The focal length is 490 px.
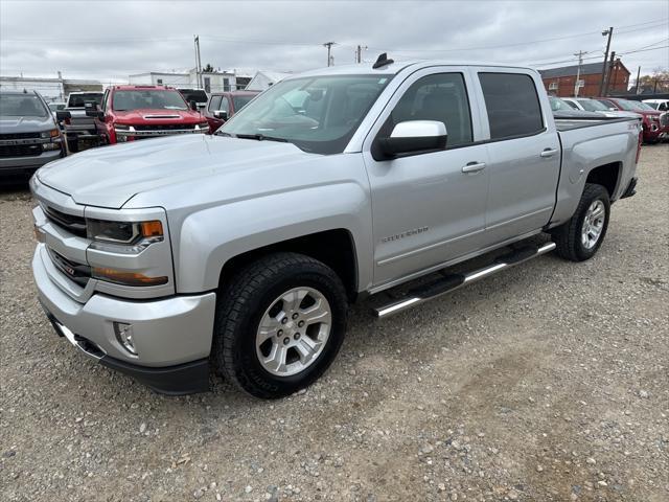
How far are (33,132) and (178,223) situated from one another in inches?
284

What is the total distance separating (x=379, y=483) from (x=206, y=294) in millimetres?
1183

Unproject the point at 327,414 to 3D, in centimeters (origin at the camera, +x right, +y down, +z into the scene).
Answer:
(-4, 91, 271)

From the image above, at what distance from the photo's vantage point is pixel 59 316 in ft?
8.30

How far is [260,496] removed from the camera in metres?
2.18

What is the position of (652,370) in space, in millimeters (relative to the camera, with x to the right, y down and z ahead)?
(2036, 766, 3123)

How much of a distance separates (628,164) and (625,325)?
7.12 ft

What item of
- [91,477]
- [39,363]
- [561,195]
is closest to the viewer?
[91,477]

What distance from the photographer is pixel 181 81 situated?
177 ft

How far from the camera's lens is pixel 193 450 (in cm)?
246

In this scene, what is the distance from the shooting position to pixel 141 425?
2625 millimetres

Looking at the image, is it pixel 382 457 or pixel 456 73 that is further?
pixel 456 73

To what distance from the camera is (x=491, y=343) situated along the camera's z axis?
3.48 m

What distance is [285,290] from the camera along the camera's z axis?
2562 millimetres

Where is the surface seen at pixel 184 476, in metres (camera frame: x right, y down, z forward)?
(-0.70, 1.06, 2.29)

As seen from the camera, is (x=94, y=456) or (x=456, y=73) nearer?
(x=94, y=456)

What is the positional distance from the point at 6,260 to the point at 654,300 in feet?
20.2

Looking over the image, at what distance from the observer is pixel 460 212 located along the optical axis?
339cm

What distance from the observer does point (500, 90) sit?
3.78 m

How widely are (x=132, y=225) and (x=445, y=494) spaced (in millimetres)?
1835

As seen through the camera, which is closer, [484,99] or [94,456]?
[94,456]

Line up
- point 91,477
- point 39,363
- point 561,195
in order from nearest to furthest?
point 91,477 → point 39,363 → point 561,195

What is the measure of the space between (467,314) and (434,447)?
1.62 m
